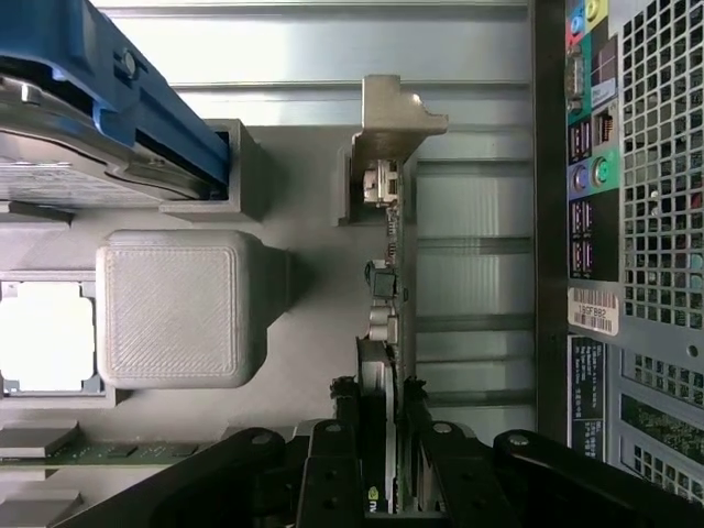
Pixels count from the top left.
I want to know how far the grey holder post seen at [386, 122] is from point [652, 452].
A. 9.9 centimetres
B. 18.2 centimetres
B
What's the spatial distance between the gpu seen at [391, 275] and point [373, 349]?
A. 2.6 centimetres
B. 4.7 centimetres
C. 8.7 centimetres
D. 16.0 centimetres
A
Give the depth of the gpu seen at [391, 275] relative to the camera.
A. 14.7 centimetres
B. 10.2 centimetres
A
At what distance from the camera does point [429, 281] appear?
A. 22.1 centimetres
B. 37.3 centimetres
A
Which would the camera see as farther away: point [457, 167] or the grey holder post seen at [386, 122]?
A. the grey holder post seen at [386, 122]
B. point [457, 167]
B
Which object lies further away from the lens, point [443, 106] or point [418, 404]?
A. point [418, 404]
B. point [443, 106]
B
